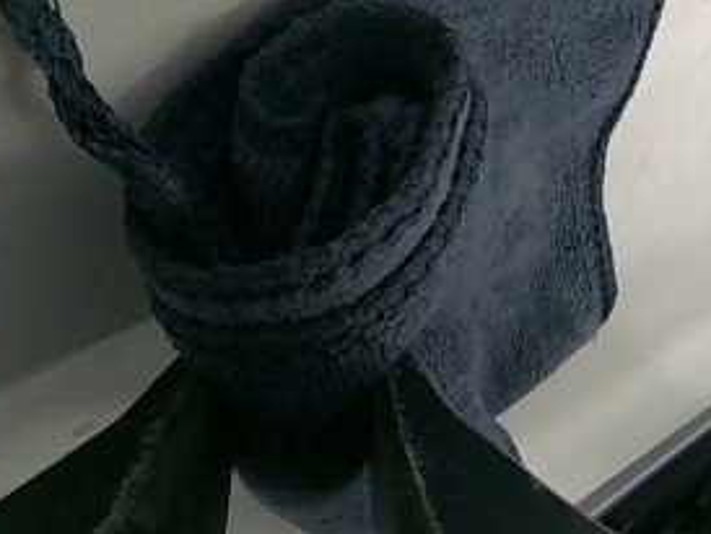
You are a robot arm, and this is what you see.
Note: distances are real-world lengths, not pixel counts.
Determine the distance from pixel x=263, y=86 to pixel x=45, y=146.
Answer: I get 2.7 centimeters.
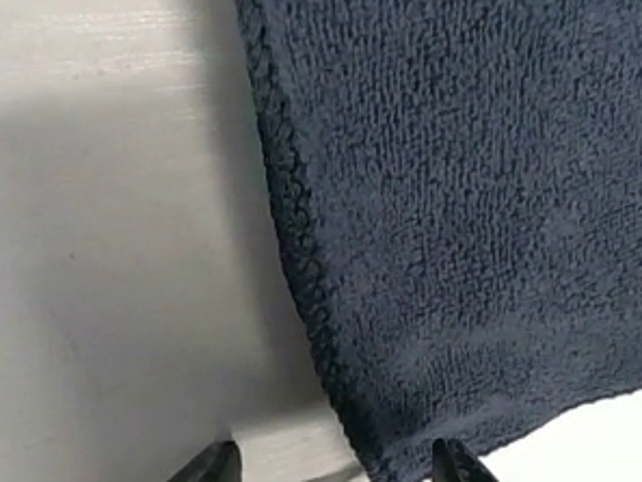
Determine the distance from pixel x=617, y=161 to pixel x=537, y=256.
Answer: I get 2.0 centimeters.
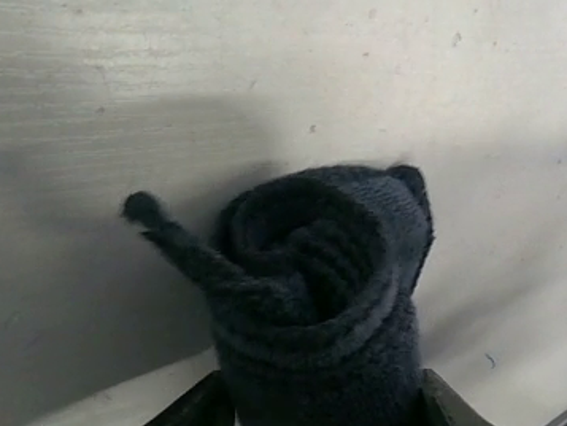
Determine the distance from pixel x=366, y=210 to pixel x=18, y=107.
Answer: I get 6.6 centimeters.
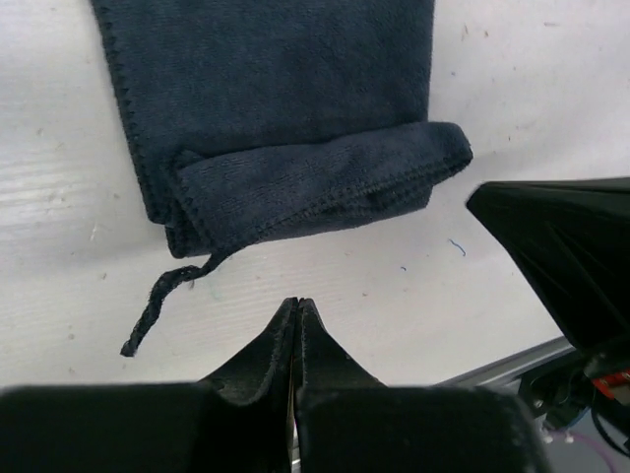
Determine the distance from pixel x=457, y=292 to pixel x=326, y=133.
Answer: I get 17.0 centimeters.
